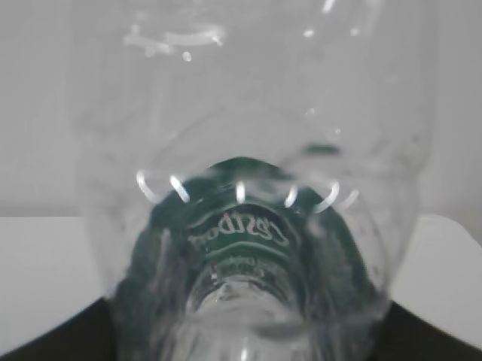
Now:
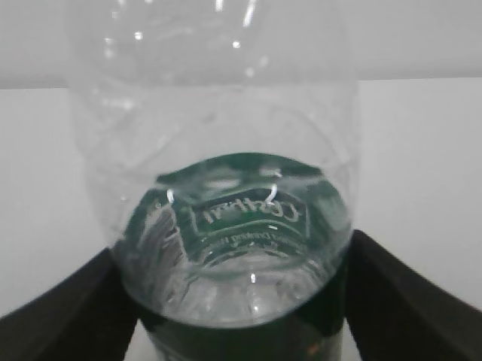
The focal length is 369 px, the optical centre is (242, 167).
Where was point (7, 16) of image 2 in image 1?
[8, 160]
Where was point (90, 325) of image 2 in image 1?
on the gripper
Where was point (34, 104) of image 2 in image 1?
[23, 232]
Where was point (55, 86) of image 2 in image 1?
[39, 211]
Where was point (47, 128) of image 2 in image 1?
[37, 258]
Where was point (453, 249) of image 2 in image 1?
out of view
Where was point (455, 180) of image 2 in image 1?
hidden
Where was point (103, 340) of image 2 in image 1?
on the gripper
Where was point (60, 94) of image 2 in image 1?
[46, 222]
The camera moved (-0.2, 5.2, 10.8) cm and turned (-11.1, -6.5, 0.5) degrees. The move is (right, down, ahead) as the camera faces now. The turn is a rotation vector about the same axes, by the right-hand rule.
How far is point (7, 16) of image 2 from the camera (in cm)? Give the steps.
Same point in image 1: (8, 160)
Lens distortion: small
Without the rotation = (8, 160) rotated by (11.1, 6.5, -0.5) degrees = (58, 92)
Parallax in y = 92 − 16 = 76 px
Pixels from centre = 92 − 167 = -75 px
Depth = (focal length × move down − pixels from centre × move ahead) ÷ parallax = (369 × 5.2 − (-75) × 10.8) ÷ 76 = (1918.8 − (-810)) ÷ 76 = 2728.8 ÷ 76 = 35.9 cm
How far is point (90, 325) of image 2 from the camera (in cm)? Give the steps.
Same point in image 1: it moves with the camera, so can't triangulate
Depth ≈ 8.2 cm
